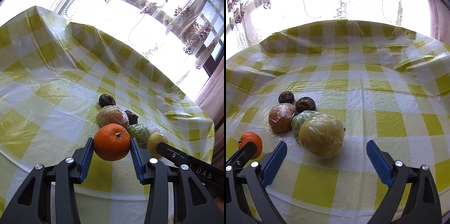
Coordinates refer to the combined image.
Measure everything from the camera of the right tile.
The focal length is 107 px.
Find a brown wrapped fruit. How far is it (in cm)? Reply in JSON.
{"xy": [282, 118], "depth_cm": 17.2}
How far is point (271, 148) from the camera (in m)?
0.164
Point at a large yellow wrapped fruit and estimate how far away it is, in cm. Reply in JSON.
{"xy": [321, 136], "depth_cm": 12.1}
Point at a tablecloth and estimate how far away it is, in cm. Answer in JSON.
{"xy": [388, 120], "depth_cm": 16.6}
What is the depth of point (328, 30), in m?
0.358
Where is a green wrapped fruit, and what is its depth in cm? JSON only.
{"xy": [301, 119], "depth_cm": 15.5}
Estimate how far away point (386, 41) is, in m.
0.319
